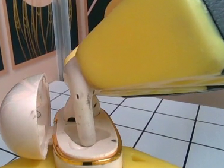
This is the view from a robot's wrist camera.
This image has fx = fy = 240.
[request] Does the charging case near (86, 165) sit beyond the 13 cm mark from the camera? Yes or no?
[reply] no
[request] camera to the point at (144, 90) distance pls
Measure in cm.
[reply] 8.8 cm
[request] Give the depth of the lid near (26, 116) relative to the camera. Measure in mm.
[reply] 65 mm
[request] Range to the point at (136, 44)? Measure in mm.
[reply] 65 mm
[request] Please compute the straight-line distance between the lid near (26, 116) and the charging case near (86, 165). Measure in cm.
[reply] 2.2 cm
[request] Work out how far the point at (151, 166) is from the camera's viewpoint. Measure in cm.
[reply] 7.6 cm
